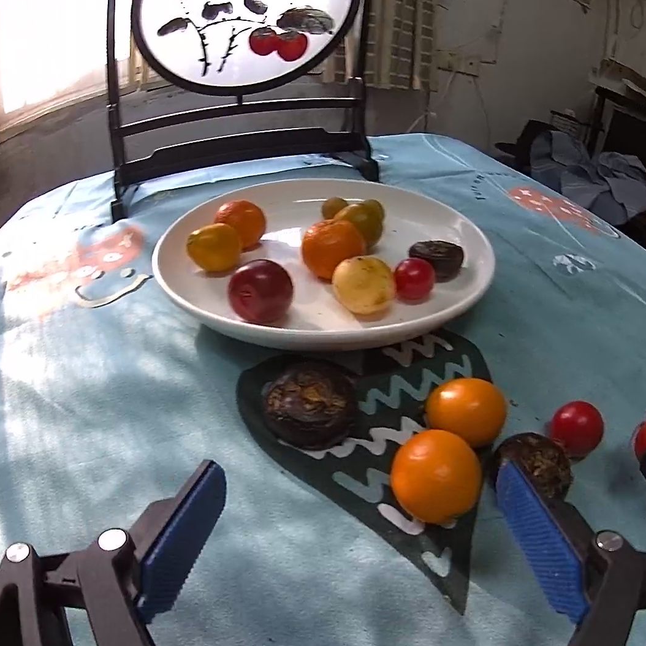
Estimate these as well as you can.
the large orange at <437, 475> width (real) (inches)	1.4
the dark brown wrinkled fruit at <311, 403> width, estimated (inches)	1.8
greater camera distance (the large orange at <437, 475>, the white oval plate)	white oval plate
